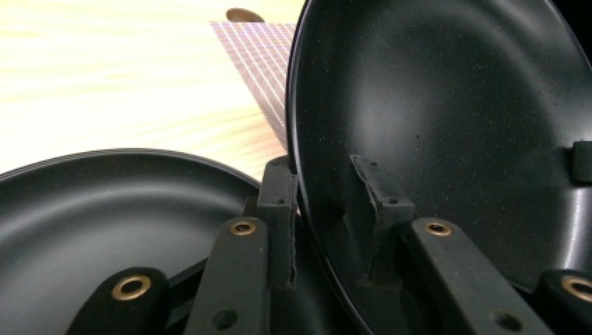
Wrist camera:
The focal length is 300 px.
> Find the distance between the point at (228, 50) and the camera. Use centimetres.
32.2 cm
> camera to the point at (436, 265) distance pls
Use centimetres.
5.8 cm
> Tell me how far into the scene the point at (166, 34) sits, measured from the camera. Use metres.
0.304 m
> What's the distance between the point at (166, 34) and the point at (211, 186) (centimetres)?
20.2 cm
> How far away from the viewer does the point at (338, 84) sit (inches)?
4.9 in
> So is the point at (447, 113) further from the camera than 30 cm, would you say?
no
